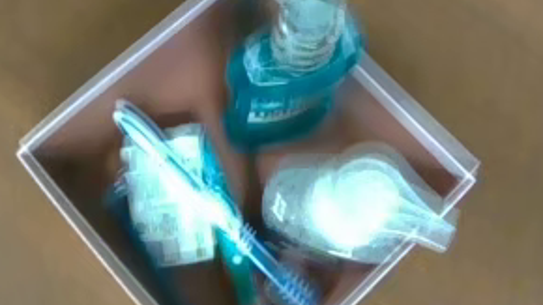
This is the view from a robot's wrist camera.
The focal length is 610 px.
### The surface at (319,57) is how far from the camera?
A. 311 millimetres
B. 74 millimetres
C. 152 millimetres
A.

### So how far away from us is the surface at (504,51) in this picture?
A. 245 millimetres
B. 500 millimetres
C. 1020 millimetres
B.

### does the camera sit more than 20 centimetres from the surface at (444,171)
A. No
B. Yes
B.

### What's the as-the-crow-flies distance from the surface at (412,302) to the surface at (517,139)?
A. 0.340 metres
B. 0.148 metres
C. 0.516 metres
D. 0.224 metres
B.

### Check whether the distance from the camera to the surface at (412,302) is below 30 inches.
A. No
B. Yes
B.

